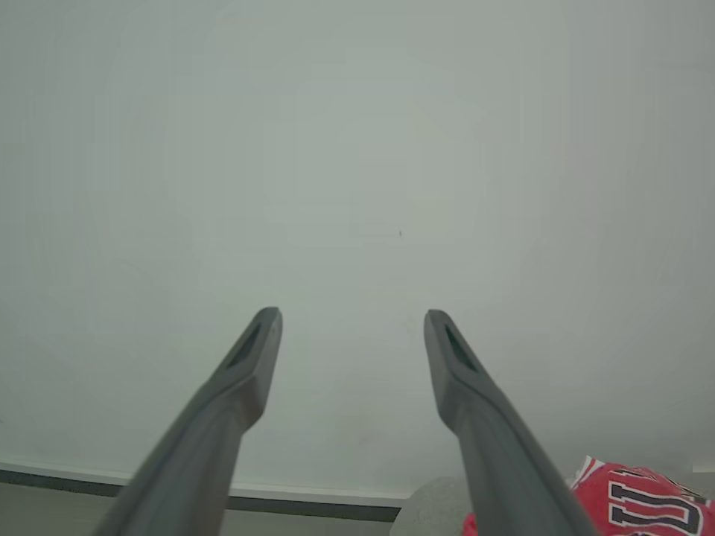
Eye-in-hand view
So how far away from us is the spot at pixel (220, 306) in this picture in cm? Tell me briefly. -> 62.6 centimetres.
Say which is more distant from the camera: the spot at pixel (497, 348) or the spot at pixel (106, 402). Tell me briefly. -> The spot at pixel (106, 402) is the farther one.
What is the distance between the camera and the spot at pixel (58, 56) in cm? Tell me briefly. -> Approximately 56.6 centimetres.
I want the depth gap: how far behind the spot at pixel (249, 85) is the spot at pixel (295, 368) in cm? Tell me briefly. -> 9.0 centimetres farther.
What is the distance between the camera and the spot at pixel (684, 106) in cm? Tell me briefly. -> Close to 48.6 centimetres.
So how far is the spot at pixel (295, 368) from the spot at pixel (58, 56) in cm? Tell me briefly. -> Close to 62.8 centimetres.
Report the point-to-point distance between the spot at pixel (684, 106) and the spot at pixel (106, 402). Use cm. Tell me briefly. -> About 108.7 centimetres, straight-line.
